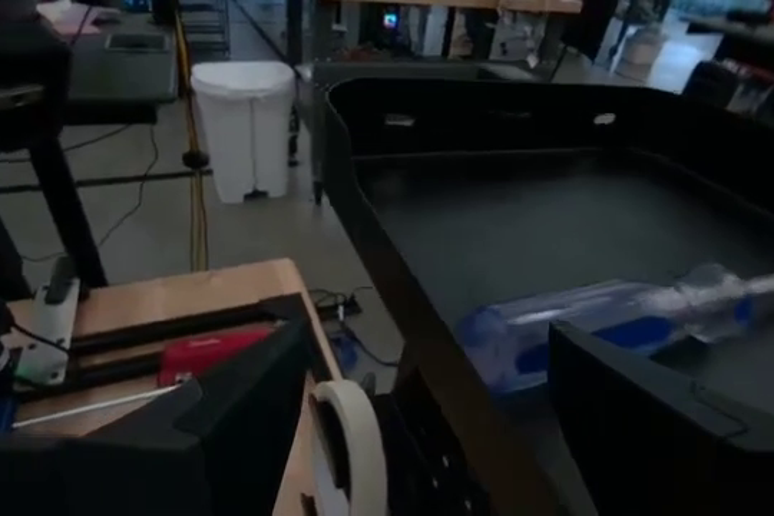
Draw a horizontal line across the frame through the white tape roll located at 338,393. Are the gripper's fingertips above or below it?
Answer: The gripper's fingertips appear above the white tape roll located at 338,393 in the frame.
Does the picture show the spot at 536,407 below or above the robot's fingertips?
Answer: In the picture, the spot at 536,407 is below the robot's fingertips.
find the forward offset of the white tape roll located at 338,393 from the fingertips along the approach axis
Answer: Along the gripper's pointing direction, the white tape roll located at 338,393 lies ahead of the fingertips by 5.7 inches.
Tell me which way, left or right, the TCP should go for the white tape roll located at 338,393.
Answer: Compared with the jaws, the white tape roll located at 338,393 is off to the left.
